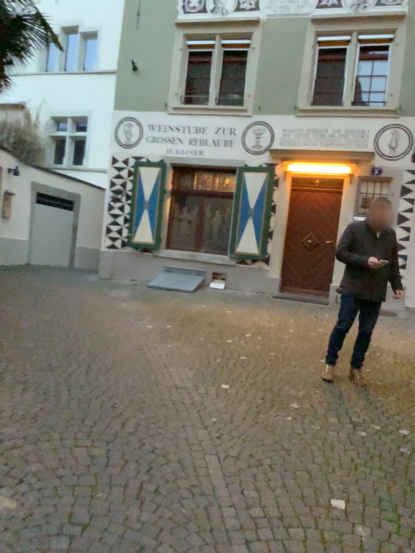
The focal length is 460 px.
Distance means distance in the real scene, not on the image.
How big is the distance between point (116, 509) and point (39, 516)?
33cm

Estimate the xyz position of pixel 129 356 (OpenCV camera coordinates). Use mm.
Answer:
(-748, 835, 4500)

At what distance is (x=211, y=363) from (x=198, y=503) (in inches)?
92.1

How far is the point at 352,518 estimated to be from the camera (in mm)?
2252

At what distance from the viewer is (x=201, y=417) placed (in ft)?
10.9

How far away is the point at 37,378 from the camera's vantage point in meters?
3.53

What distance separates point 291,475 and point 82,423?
1.31 m

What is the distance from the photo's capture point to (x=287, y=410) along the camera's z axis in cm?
354

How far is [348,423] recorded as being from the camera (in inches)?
134

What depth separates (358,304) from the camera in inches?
167

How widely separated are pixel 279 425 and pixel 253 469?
66 centimetres

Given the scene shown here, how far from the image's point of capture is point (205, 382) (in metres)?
4.03

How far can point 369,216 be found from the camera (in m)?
4.27

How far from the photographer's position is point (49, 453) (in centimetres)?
247

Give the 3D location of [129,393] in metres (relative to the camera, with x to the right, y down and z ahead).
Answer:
(-0.59, 0.94, 3.56)

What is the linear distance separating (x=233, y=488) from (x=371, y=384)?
2412 millimetres

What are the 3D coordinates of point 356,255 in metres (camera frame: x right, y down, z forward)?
(1.37, -0.14, 4.25)
